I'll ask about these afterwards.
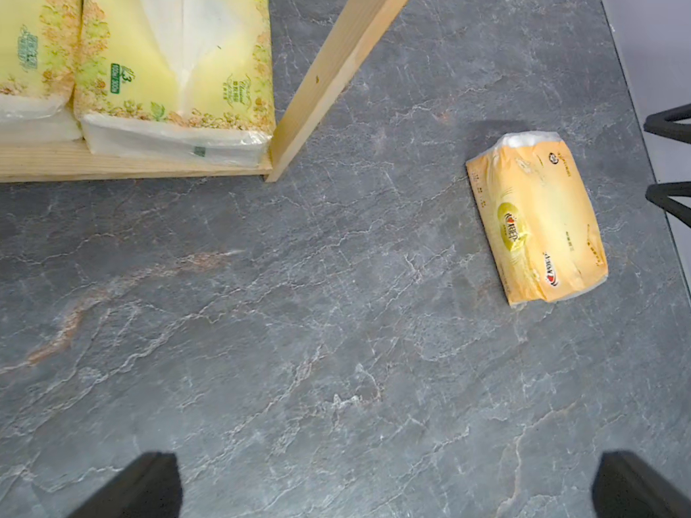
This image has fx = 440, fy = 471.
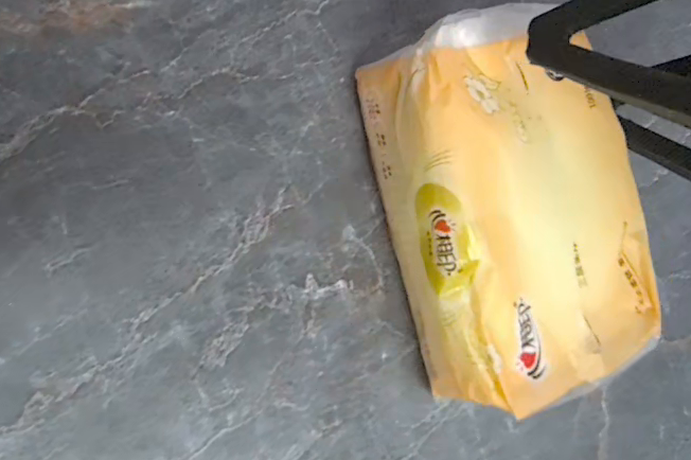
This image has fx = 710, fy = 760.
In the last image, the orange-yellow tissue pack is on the right.
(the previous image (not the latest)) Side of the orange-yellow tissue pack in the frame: right.
